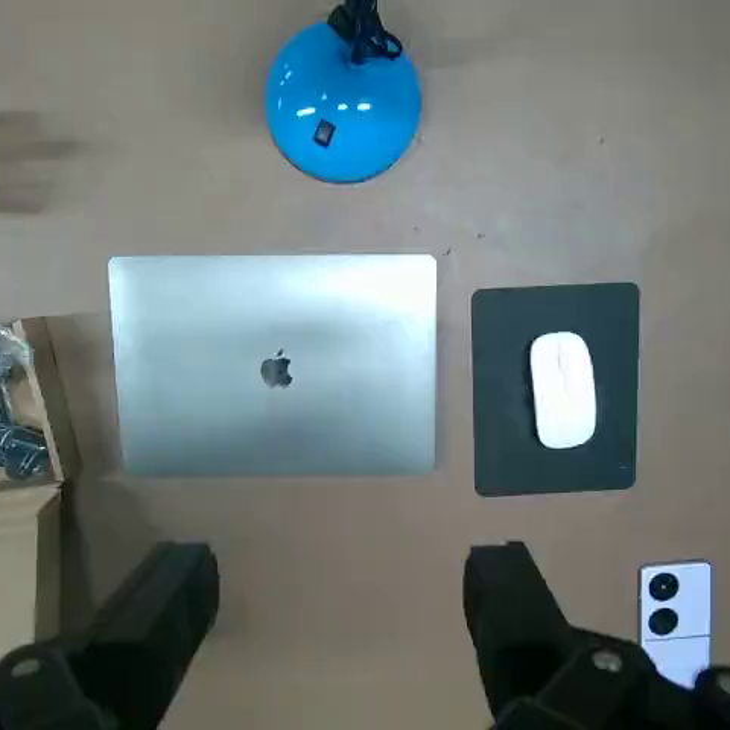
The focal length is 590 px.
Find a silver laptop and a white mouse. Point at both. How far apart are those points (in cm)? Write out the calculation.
Silver laptop: pixel (276, 365), depth ≈ 56.0 cm
White mouse: pixel (561, 391), depth ≈ 55.1 cm
Gap across the image ≈ 27.0 cm
Depth gap = 56.0 - 55.1 = 0.9 cm
Straight-line distance = √(gap across the image² + depth gap²) = √(27.0² + 0.9²) = 27.0 cm
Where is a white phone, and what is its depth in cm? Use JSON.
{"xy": [676, 615], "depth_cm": 61.3}
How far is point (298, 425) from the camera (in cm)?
57.0
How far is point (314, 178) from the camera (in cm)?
54.0
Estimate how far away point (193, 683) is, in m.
0.61
